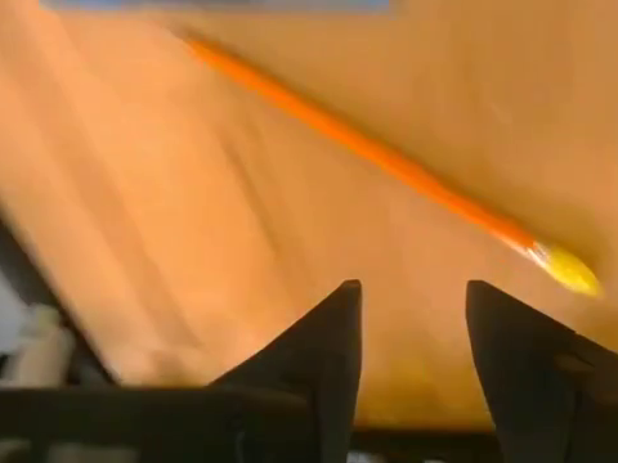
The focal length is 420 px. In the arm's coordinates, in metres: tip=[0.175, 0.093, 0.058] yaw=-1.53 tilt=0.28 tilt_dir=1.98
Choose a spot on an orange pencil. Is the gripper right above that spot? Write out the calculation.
Orange pencil: pixel (383, 161)
Going straight down, the gripper lands at: (436, 209)
Gap right in the picture ≈ -0.021 m
Gap up in the picture ≈ 0.019 m
Picture right, in the arm's axes = (cos(yaw), sin(yaw)) = (cos(-1.53), sin(-1.53)) = (0.041, -0.999)
Picture up, in the arm's axes = (-sin(yaw), cos(yaw)) = (0.999, 0.041)
Move = gap right × picture right + gap up × picture up = -0.021 × (0.041, -0.999) + 0.019 × (0.999, 0.041) = (0.018, 0.022) m
New position = tip + move = (0.175, 0.093) + (0.018, 0.022) = (0.193, 0.115) m
Distance to move = √(0.018² + 0.022²) = 0.028 m
Lined up (within 0.02 m)? 0.028 ≥ 0.02, so no
